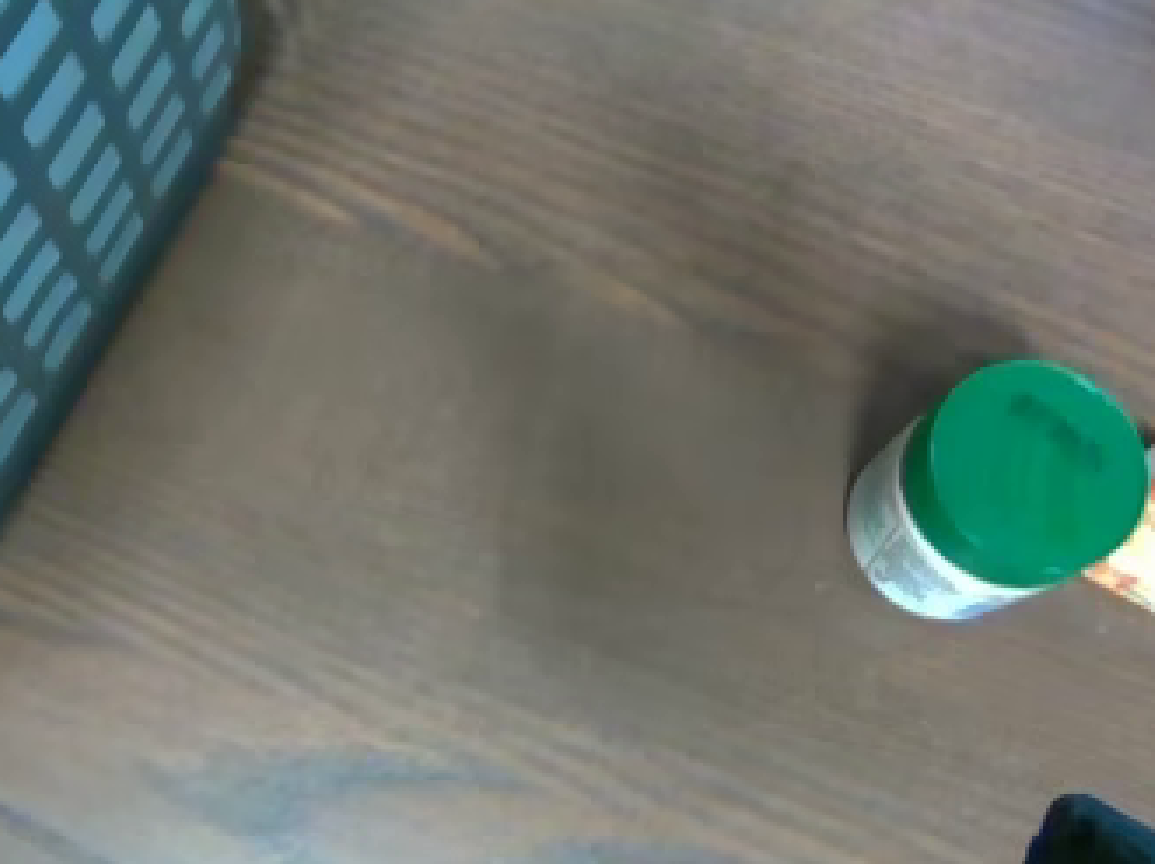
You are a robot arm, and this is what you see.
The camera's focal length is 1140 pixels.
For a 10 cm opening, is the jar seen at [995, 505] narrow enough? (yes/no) Yes
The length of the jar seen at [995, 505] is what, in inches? 3.7 in
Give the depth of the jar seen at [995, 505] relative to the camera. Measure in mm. 330 mm
